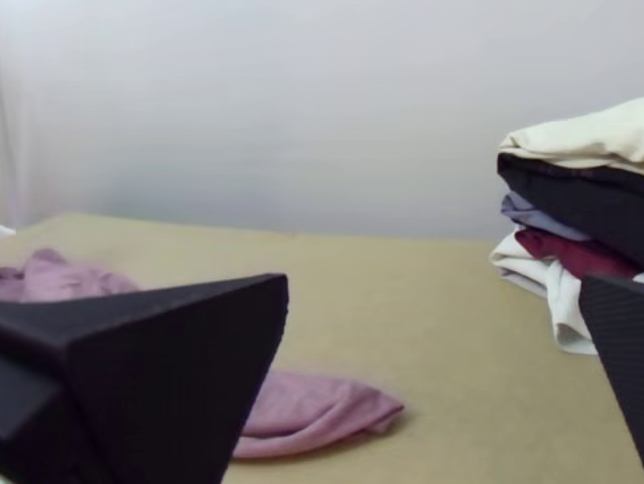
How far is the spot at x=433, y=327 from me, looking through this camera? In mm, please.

379 mm

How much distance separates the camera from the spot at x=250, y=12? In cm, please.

65.7 cm

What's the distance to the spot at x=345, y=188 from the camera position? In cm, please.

69.9 cm

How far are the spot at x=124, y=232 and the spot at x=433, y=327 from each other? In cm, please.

58.4 cm

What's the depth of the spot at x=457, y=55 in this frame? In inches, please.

22.0 in

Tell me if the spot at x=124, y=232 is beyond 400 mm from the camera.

Yes

